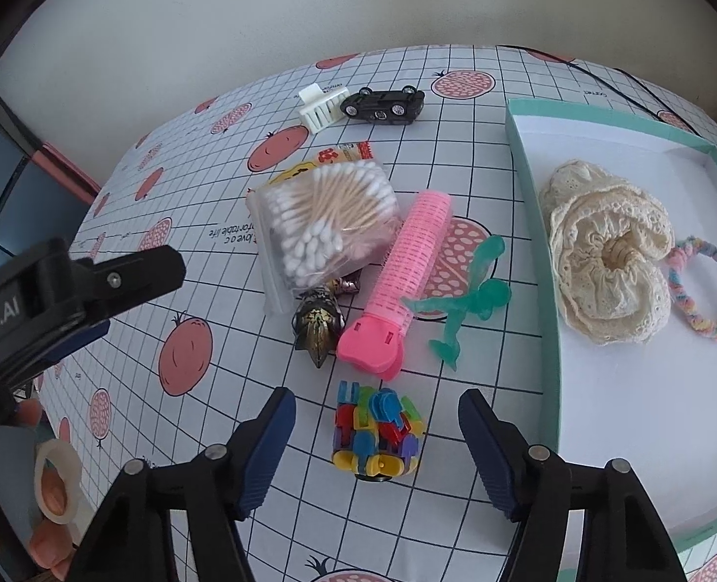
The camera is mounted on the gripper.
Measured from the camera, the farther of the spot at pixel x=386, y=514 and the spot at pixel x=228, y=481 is the spot at pixel x=386, y=514.
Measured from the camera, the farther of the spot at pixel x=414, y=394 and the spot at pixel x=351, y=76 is the spot at pixel x=351, y=76.
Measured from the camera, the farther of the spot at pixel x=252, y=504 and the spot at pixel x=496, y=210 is the spot at pixel x=496, y=210.
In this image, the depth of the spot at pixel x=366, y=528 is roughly 123 mm.
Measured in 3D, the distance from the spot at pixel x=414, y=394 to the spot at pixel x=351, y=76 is 362 mm.
